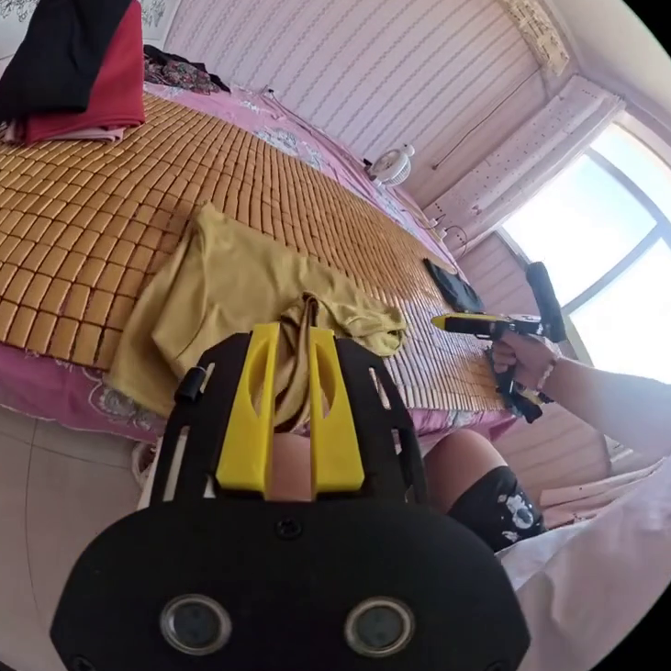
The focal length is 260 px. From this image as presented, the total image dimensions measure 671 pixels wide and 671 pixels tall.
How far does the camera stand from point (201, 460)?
60 mm

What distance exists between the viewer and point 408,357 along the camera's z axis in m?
0.57

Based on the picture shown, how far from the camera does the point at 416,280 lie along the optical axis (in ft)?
2.98

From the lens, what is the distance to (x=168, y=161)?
0.38 m

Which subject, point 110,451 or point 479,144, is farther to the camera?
point 479,144

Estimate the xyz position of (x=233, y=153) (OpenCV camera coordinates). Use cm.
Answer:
(-25.9, -48.9, 55.1)

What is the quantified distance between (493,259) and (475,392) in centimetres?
185.1

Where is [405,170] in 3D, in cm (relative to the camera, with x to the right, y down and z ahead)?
(46.1, -100.2, 138.2)

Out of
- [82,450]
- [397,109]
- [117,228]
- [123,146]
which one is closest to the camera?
[117,228]

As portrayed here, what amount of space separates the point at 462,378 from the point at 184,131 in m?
1.05

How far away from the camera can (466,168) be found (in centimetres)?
217.1

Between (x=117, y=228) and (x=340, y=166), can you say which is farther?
(x=340, y=166)

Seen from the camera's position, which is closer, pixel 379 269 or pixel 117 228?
pixel 117 228

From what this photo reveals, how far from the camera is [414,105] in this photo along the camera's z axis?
5.271 feet

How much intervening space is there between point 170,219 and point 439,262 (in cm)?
133.5

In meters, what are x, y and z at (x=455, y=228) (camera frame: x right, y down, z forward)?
(1.143, -0.971, 2.165)

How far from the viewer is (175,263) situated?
0.27m

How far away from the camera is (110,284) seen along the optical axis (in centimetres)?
21.5

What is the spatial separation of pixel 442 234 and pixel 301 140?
1.14 metres

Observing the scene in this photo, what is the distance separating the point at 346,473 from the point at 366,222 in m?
0.95

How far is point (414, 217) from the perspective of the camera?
1.67 metres

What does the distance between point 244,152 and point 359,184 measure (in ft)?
2.54

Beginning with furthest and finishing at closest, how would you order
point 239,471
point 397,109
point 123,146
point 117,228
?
point 397,109
point 123,146
point 117,228
point 239,471
